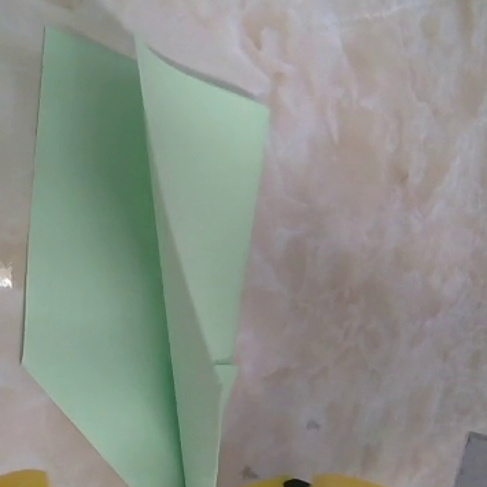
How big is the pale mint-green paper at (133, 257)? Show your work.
Actual size ≈ 13.3 cm
Edges: (108, 461), (159, 58)
Size in the image = sqrt((159 - 108)^2 + (461 - 58)^2) = 406 px
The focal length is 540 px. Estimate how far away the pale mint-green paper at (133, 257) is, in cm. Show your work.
Distance = focal length * actual size / size in the image = 540 * 13.3 / 406 = 17.7 cm
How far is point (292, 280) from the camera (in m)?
0.246
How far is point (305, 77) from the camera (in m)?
0.230
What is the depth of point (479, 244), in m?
0.427
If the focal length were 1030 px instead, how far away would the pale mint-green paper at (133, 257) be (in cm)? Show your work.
Distance = focal length * actual size / size in the image = 1030 * 13.3 / 406 = 33.7 cm
